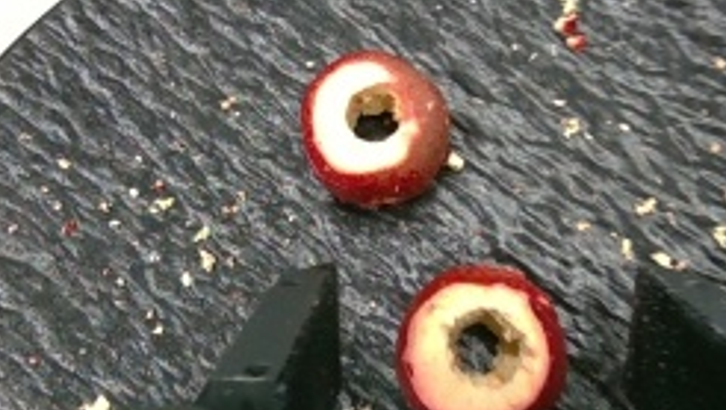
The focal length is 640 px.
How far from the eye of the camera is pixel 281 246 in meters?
0.137

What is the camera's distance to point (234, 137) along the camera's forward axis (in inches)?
5.61

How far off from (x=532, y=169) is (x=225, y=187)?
65mm

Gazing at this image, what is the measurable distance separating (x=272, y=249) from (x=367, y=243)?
2.0cm

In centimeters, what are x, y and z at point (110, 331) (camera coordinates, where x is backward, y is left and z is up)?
(-13.8, 5.2, -2.7)

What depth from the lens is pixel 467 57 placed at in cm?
13.5

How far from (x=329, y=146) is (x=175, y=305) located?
49 millimetres

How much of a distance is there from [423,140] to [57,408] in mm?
92

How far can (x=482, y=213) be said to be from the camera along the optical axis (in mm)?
130

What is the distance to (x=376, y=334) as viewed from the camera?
0.129 meters

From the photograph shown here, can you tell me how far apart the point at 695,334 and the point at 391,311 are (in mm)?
66

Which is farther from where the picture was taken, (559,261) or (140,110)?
(140,110)

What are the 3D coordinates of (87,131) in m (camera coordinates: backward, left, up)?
(-0.144, 0.058, 0.015)

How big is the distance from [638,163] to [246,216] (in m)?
0.082

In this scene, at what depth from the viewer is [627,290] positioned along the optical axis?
0.120 metres

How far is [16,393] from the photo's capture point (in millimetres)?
135

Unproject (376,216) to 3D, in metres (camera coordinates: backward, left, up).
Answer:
(-0.135, -0.003, -0.003)

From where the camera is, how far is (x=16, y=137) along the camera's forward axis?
143mm

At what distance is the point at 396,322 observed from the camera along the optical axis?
0.129m

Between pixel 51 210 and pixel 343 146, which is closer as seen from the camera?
pixel 343 146
